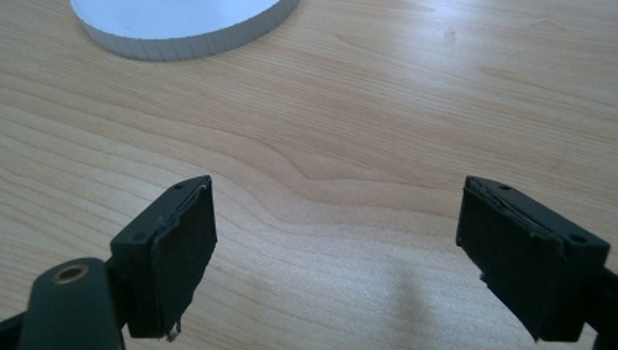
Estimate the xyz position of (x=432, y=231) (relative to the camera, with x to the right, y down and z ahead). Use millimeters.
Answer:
(54, 24, 138)

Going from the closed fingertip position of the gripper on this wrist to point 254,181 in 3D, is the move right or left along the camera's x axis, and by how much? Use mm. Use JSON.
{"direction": "left", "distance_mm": 35}

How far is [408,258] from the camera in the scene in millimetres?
132

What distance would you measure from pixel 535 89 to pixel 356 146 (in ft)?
0.37

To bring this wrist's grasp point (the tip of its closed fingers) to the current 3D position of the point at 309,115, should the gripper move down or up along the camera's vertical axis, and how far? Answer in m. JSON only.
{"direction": "up", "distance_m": 0.041}

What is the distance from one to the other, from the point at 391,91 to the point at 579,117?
10.0cm

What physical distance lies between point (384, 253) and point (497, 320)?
48 millimetres

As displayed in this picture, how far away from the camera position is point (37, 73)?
201 mm

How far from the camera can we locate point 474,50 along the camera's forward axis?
19.8cm

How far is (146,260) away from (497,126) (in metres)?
0.17

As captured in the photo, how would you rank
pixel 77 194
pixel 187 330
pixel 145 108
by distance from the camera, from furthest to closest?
pixel 145 108 → pixel 77 194 → pixel 187 330

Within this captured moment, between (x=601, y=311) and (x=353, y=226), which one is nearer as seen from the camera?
(x=601, y=311)

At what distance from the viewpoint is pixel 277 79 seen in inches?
7.46

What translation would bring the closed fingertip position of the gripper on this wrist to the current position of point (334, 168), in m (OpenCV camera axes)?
(0.004, -0.012, 0.043)

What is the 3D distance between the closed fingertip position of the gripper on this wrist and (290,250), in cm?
3.6

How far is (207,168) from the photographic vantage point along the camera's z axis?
158 millimetres

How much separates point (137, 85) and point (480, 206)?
0.19m

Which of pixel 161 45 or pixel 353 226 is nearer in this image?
pixel 353 226

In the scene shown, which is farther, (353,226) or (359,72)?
(359,72)

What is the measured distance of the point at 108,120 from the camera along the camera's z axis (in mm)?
177

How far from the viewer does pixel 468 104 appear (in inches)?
6.87

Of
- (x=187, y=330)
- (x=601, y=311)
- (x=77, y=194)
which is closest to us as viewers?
(x=601, y=311)

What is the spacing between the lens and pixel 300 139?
0.17m

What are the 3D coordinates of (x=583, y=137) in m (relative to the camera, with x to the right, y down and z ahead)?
(0.142, -0.020, 0.161)

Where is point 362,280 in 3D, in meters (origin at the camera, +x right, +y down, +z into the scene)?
(0.022, 0.042, 0.128)

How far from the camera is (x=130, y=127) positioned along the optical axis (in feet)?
0.57

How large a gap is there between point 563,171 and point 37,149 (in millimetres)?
269
